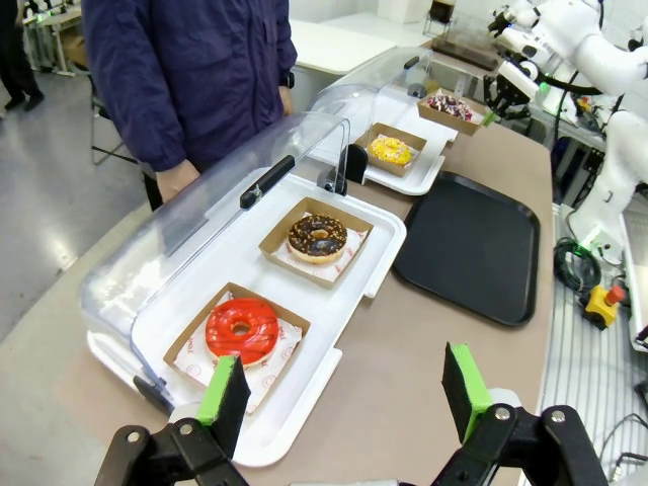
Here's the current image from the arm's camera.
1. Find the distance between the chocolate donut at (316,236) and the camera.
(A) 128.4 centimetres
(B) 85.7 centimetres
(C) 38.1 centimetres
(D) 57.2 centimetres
(D)
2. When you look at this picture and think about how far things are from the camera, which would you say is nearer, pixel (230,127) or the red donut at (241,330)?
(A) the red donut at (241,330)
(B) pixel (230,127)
(A)
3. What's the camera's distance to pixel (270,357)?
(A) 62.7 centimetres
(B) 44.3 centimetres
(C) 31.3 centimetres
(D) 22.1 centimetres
(B)
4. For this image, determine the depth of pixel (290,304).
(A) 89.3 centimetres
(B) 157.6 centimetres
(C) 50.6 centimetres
(C)
